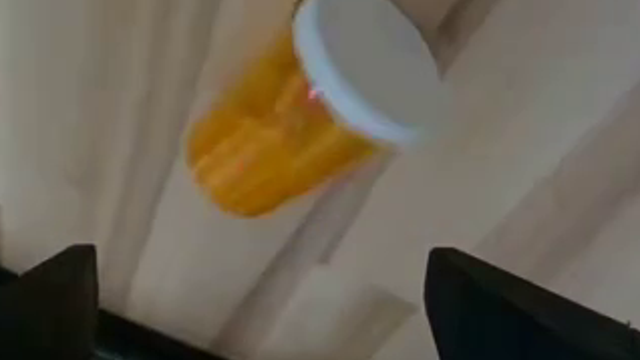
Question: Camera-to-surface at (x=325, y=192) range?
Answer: I'd say 24.0 centimeters.

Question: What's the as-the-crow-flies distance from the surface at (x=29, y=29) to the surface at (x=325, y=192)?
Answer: Close to 11.9 centimeters.

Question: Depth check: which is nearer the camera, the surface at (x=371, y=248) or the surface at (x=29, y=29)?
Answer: Pretty sure it's the surface at (x=29, y=29).

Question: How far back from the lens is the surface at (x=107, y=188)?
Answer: Approximately 26.0 centimeters.

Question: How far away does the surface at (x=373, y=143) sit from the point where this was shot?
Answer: About 16.7 centimeters.

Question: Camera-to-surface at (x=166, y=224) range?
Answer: 26.9 centimeters or so.

